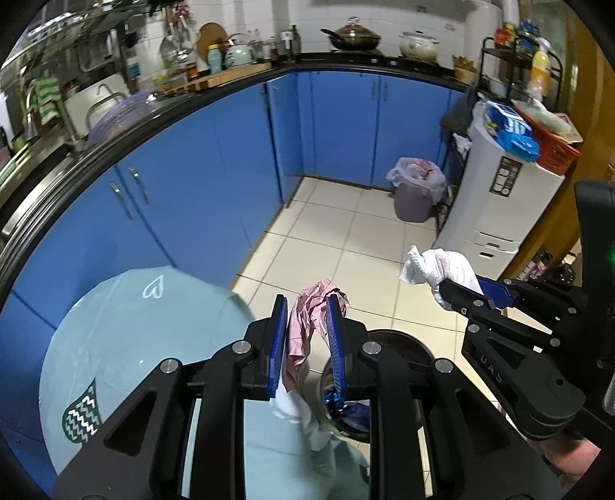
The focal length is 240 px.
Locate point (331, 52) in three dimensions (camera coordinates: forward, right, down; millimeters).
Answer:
(1098, 155, -1210)

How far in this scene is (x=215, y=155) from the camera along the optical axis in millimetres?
720

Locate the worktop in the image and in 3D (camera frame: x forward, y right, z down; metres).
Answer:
(115, 339), at (0.268, -0.307, 0.147)

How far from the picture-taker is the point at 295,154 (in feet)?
4.41

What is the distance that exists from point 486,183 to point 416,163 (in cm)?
65.9

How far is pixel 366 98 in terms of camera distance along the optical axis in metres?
1.04

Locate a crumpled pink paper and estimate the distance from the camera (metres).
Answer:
(308, 323), 0.126 metres

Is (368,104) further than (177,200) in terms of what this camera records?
Yes

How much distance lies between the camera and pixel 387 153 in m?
1.24

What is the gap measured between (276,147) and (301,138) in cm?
36.3

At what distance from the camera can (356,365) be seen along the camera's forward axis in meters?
0.07

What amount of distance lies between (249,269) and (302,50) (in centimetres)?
158.7

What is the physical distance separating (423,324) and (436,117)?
3.365 feet

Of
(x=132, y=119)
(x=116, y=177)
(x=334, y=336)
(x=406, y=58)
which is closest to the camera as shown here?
(x=334, y=336)

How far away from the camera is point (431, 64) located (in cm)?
93.1

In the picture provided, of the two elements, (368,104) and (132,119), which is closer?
(132,119)

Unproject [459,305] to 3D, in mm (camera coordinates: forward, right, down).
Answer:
(136, 106, 40)

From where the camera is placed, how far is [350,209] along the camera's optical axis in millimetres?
1362

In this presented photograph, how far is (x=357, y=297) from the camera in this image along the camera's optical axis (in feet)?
3.22
